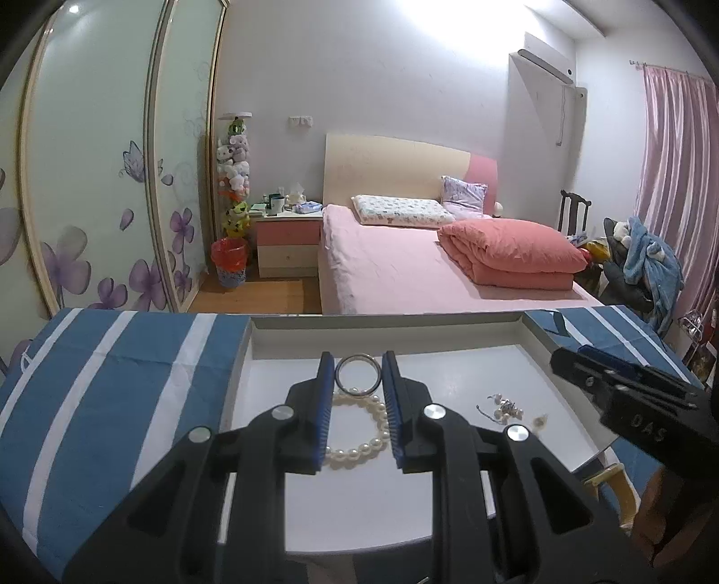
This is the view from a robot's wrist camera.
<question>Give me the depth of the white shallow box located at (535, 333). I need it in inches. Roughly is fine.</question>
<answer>About 11 in.</answer>
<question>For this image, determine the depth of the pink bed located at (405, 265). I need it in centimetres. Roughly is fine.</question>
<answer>Somewhere near 124 cm.</answer>
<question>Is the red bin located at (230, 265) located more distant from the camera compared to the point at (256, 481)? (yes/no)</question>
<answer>Yes</answer>
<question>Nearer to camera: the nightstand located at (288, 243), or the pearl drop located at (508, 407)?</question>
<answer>Closer: the pearl drop</answer>
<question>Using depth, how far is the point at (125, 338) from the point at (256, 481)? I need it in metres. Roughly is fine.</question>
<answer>roughly 0.32 m</answer>
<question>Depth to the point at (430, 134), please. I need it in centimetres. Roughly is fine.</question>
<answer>About 190 cm from the camera.</answer>
